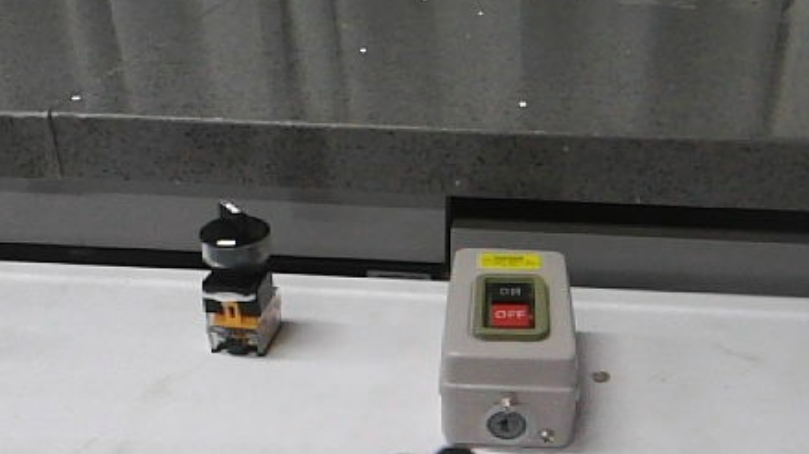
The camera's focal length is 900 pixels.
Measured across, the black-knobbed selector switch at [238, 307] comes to 0.034 m.
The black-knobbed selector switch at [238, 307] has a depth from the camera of 0.451 m.
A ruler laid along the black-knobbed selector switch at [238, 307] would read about 0.078 m.
